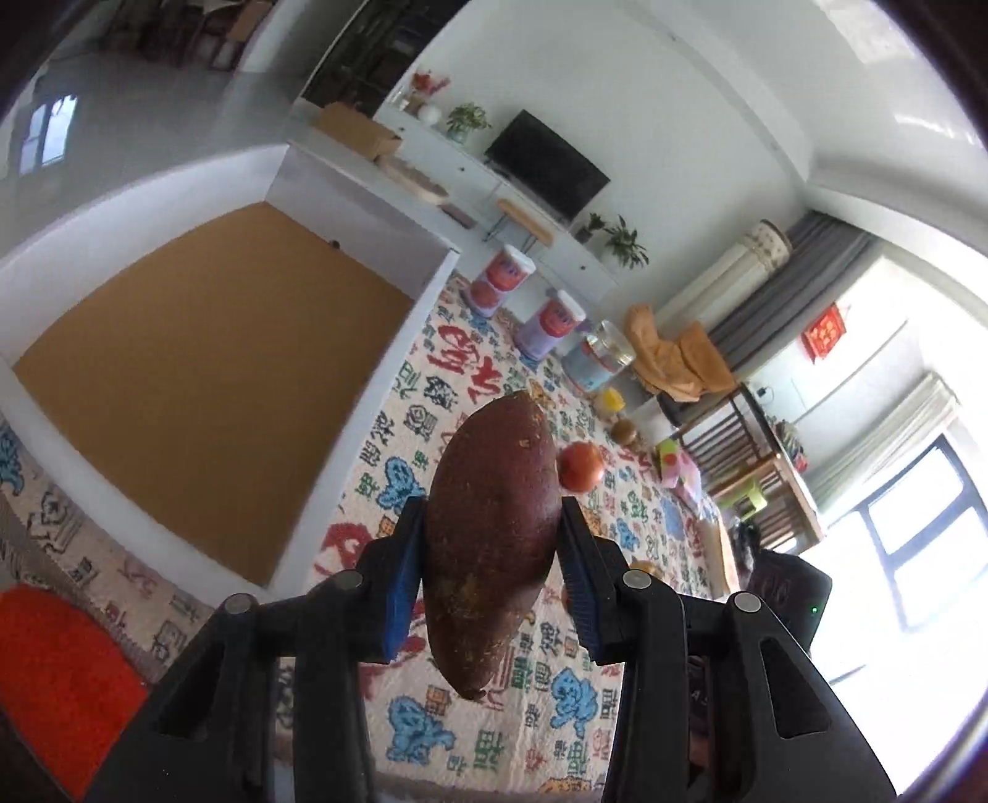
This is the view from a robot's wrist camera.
Operator: How far from the camera would you say the purple sweet potato is?
a) 0.096 m
b) 0.410 m
c) 0.199 m
Robot: a
Operator: Depth reading at the open white box?
a) 0.161 m
b) 0.257 m
Robot: b
Operator: Give your best guess for how wide the purple sweet potato is.
a) 0.105 m
b) 0.052 m
c) 0.037 m
d) 0.074 m
Robot: c
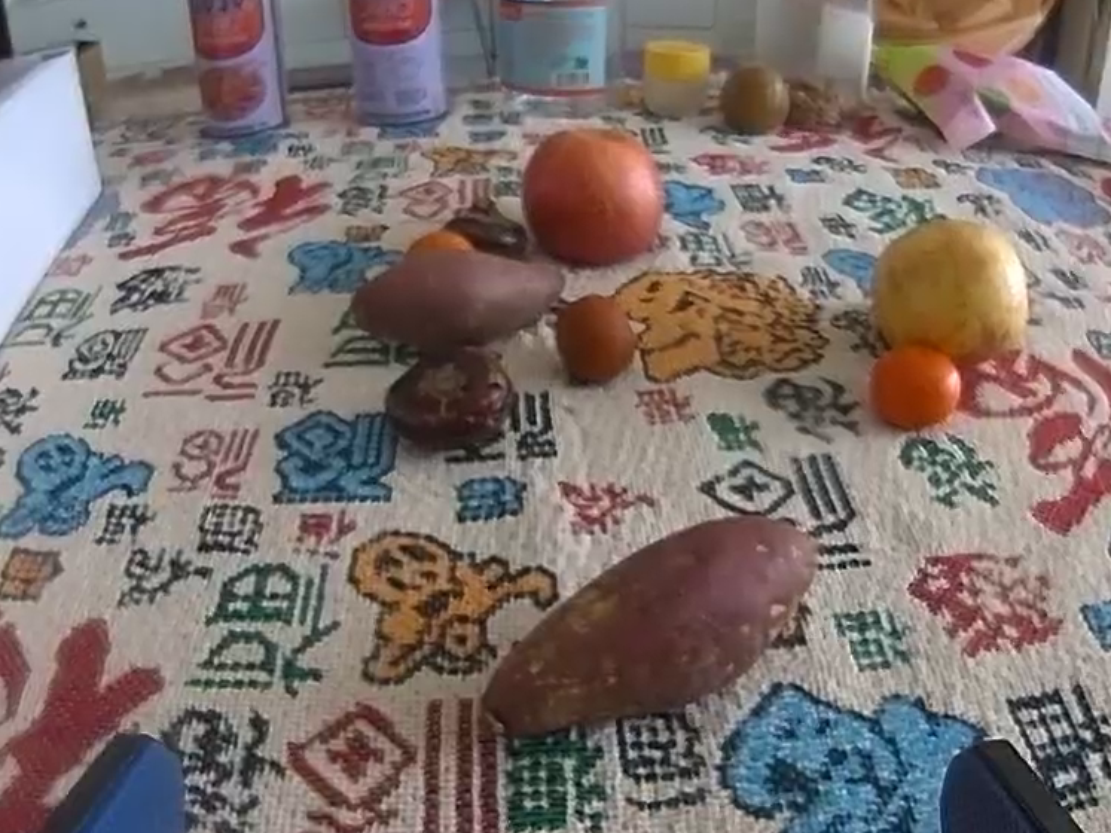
Operator: How far from the camera would you say the yellow pear is?
a) 0.165 m
b) 0.307 m
c) 1.063 m
d) 0.571 m
Robot: b
Operator: Depth reading at the red apple?
a) 0.391 m
b) 0.236 m
Robot: a
Operator: Give your best guess for how wide the red apple is.
a) 0.109 m
b) 0.064 m
Robot: b
